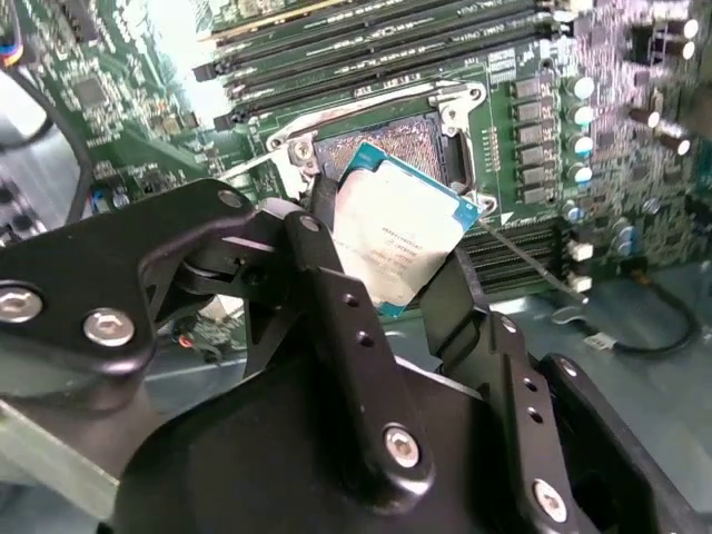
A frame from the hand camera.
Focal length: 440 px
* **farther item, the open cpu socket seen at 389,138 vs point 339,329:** open cpu socket seen at 389,138
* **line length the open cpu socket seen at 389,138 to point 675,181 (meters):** 0.146
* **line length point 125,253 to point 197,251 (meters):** 0.023
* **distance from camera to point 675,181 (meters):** 0.218
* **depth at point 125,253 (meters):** 0.077
